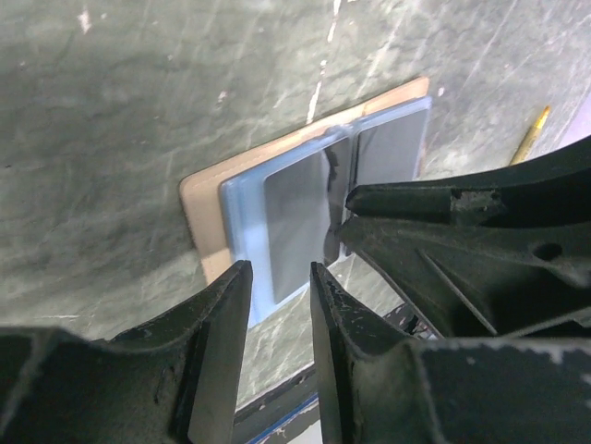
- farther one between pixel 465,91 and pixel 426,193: Pixel 465,91
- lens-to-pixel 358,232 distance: 15.9 cm
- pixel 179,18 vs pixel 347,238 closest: Pixel 179,18
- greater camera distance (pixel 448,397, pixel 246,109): Pixel 246,109
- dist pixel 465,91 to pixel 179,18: 22.1 cm
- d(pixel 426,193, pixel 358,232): 3.9 cm
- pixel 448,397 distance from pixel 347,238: 13.4 cm
